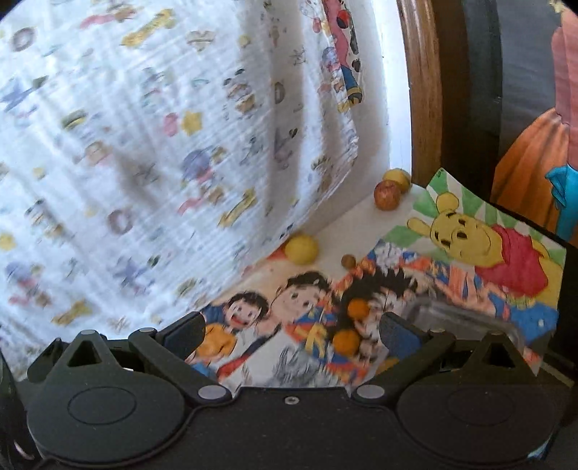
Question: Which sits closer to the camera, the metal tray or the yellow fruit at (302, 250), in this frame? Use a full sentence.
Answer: In the depth comparison of the metal tray and the yellow fruit at (302, 250), the closer one is the metal tray.

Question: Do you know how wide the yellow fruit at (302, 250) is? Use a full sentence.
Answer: From the image, the width of the yellow fruit at (302, 250) is estimated at 2.5 inches.

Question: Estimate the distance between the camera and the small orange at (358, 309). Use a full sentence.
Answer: The scene depth at the small orange at (358, 309) is 15.3 inches.

